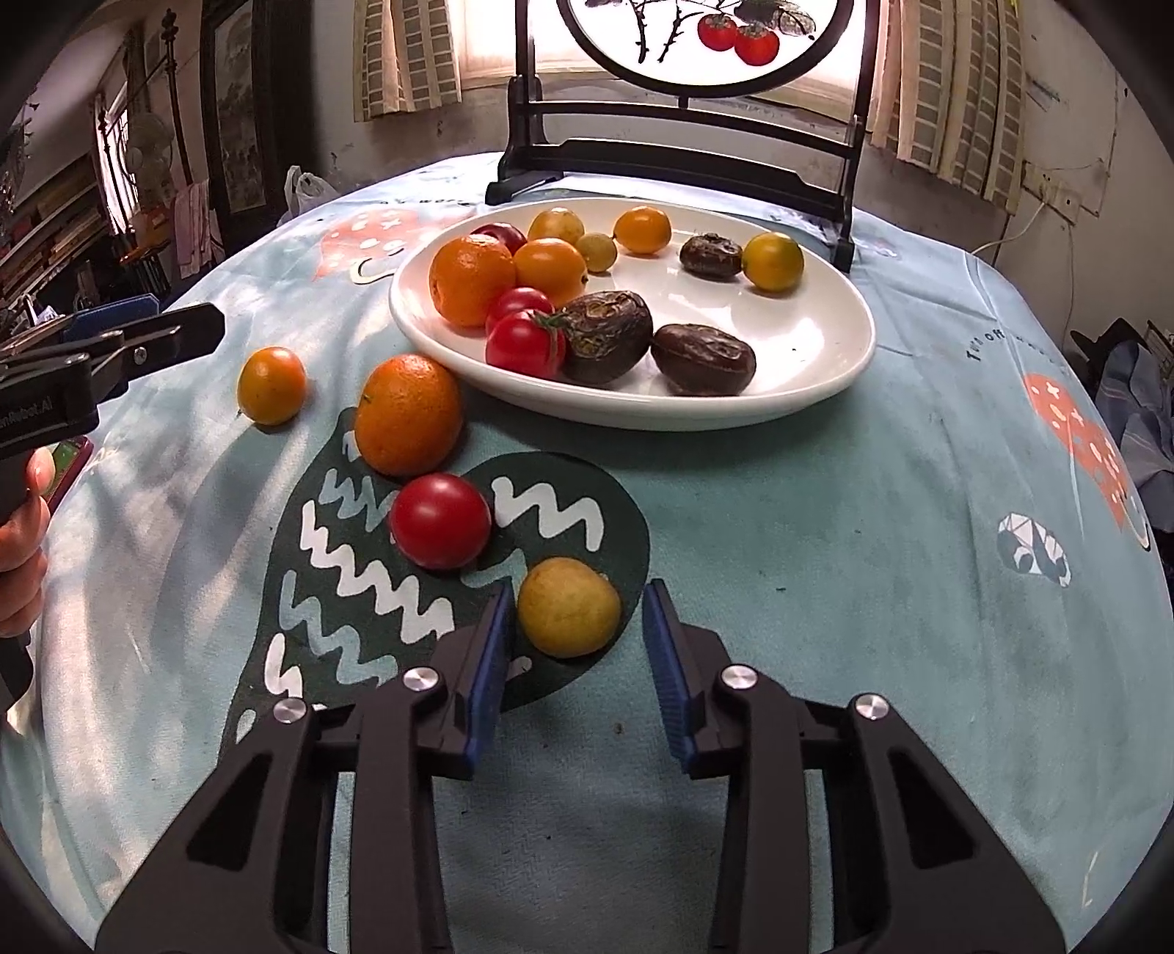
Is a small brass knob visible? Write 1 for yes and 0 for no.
0

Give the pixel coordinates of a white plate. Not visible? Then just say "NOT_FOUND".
x=844, y=368

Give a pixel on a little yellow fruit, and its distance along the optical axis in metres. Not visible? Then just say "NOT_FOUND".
x=569, y=606, 0.11 meters

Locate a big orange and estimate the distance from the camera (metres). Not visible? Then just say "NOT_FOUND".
x=408, y=415, 0.14 meters

